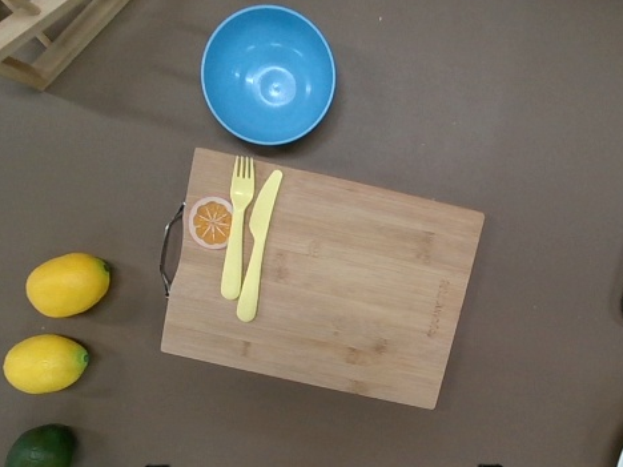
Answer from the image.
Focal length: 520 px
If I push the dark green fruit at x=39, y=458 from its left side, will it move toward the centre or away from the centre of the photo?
toward the centre

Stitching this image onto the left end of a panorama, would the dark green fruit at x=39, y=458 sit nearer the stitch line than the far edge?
no

